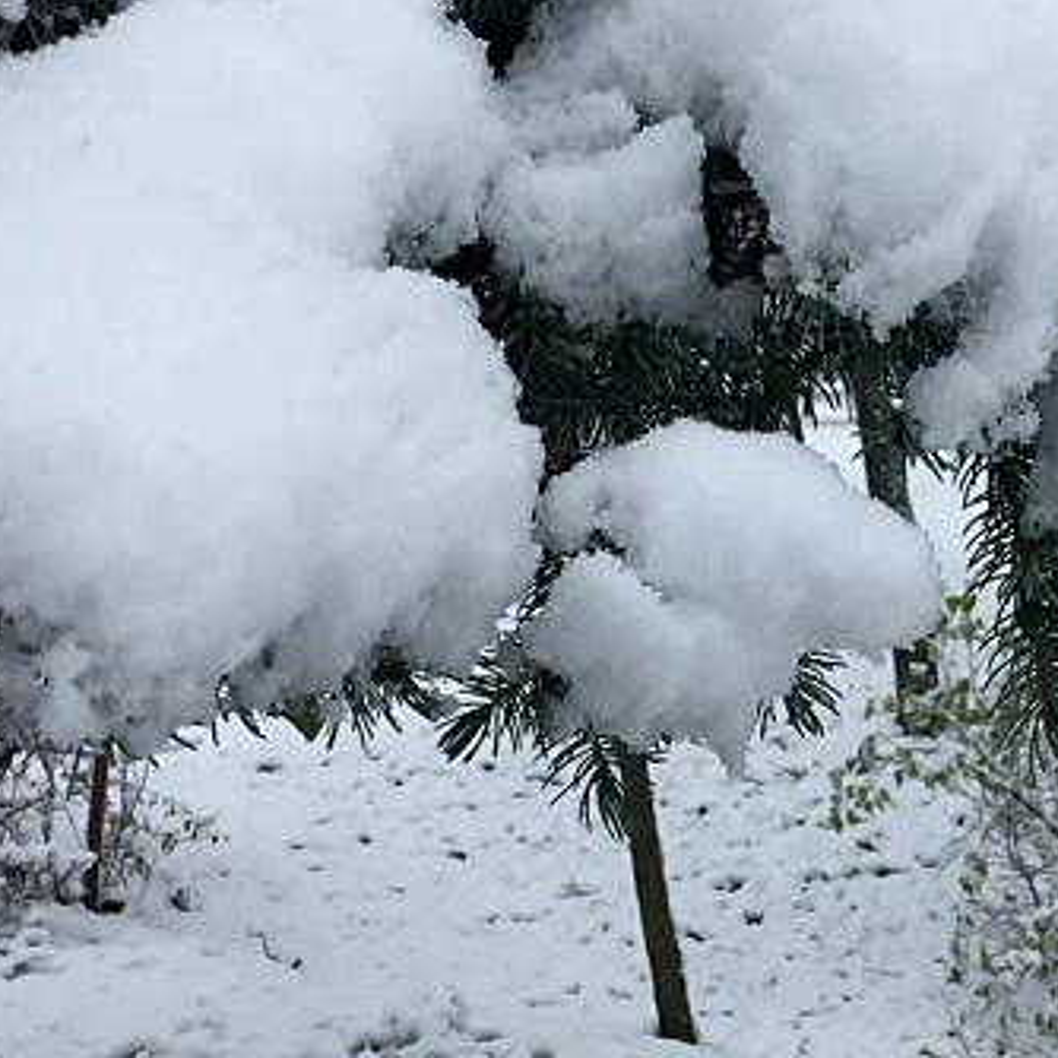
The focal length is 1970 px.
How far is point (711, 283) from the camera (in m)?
0.954
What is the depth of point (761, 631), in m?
0.819
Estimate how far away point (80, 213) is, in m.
0.768
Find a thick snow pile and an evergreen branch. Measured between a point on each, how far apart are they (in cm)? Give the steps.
Thick snow pile: at (717, 581), depth ≈ 81.7 cm
Evergreen branch: at (1034, 619), depth ≈ 101.6 cm
Offset across the image ≈ 16.4 cm
Depth offset = 101.6 - 81.7 = 19.9 cm
Distance = √(offset across the image² + depth offset²) = √(16.4² + 19.9²) = 25.8 cm
